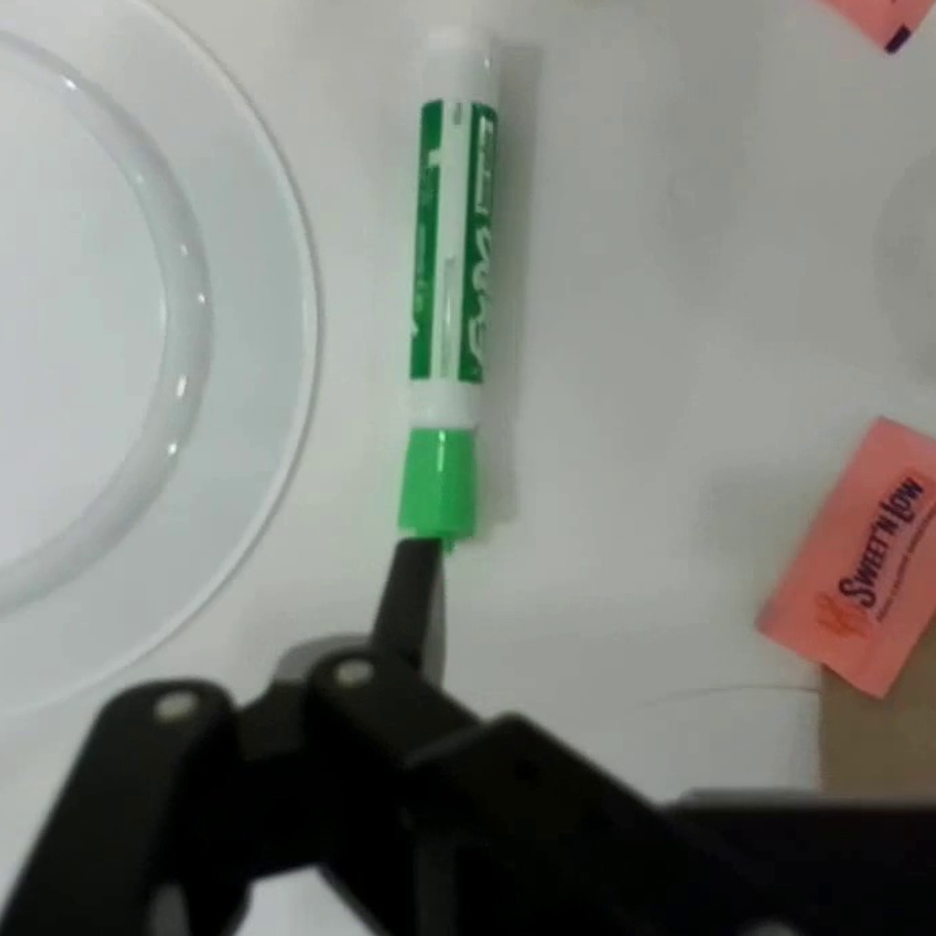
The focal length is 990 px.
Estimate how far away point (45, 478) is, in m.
0.221
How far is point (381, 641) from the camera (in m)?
0.126
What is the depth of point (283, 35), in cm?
23.3
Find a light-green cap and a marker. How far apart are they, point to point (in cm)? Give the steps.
Light-green cap: at (439, 485), depth ≈ 22.1 cm
Marker: at (457, 117), depth ≈ 22.5 cm
Difference across the image ≈ 8.3 cm
Depth difference = 22.5 - 22.1 = 0.4 cm
Distance = √(difference across the image² + depth difference²) = √(8.3² + 0.4²) = 8.3 cm
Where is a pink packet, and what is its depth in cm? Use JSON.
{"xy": [902, 516], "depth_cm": 24.2}
